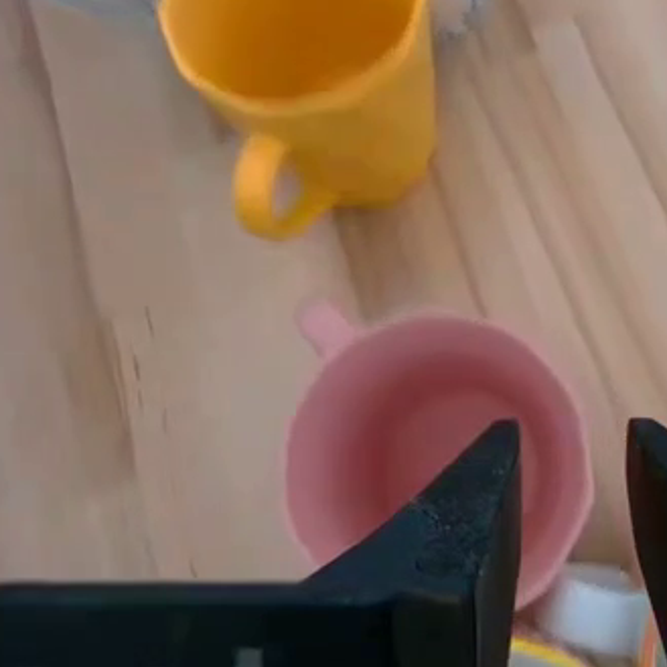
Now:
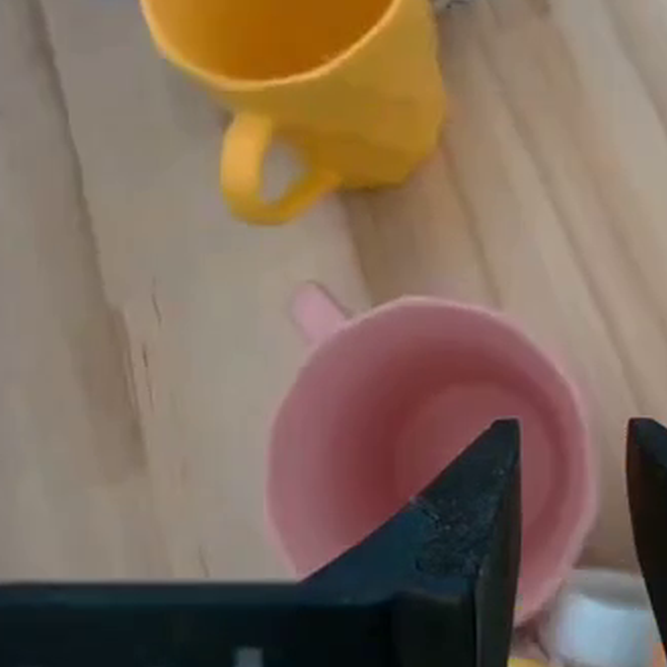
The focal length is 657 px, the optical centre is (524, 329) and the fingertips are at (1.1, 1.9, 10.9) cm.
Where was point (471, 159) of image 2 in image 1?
[458, 180]
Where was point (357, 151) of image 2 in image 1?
[357, 173]
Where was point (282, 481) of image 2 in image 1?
[297, 482]
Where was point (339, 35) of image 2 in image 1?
[348, 62]
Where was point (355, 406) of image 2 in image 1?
[363, 409]
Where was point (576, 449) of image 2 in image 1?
[570, 448]
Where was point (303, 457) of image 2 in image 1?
[318, 454]
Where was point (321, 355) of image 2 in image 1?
[334, 366]
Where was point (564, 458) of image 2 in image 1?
[557, 457]
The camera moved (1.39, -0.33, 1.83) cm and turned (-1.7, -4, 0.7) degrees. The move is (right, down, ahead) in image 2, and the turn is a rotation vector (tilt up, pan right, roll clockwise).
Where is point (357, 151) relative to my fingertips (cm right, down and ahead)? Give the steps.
Match in image 1: (357, 173)
Lens distortion: small
Corrected for the turn = (357, 173) rotated by (1.7, 4, -0.7) degrees = (402, 157)
Parallax in x = 402 - 357 = 45 px
Pixels from centre = 402 - 524 = -122 px
Depth = (focal length × move right - pixels from centre × move ahead) / parallax = (657 × 1.39 - (-122) × 1.83) / 45 = (913.23 - (-223.26)) / 45 = 1136.49 / 45 = 25.3 cm
Right of the camera = (x - centre x) × depth / focal length = (357 - 524) × 25.3 / 657 = -6.4 cm
Down from the camera = (y - centre y) × depth / focal length = (151 - 329) × 25.3 / 657 = -6.9 cm
Offset = (right, down, depth) - fingertips = (-6.4, -6.9, 25.3) - (1.1, 1.9, 10.9) = (-7.5, -8.8, 14.4) cm
Between the fingers? no
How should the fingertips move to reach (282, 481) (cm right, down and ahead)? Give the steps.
Match in image 1: (297, 482)
Lens distortion: small
Corrected for the turn = (297, 482) rotated by (1.7, 4, -0.7) degrees = (350, 461)
Parallax in x = 350 - 282 = 68 px
Pixels from centre = 350 - 524 = -174 px
Depth = (focal length × move right - pixels from centre × move ahead) / parallax = (657 × 1.39 - (-174) × 1.83) / 68 = (913.23 - (-318.42)) / 68 = 1231.65 / 68 = 18.1 cm
Right of the camera = (x - centre x) × depth / focal length = (282 - 524) × 18.1 / 657 = -6.7 cm
Down from the camera = (y - centre y) × depth / focal length = (481 - 329) × 18.1 / 657 = 4.2 cm
Offset = (right, down, depth) - fingertips = (-6.7, 4.2, 18.1) - (1.1, 1.9, 10.9) = (-7.8, 2.3, 7.2) cm
Between the fingers? no
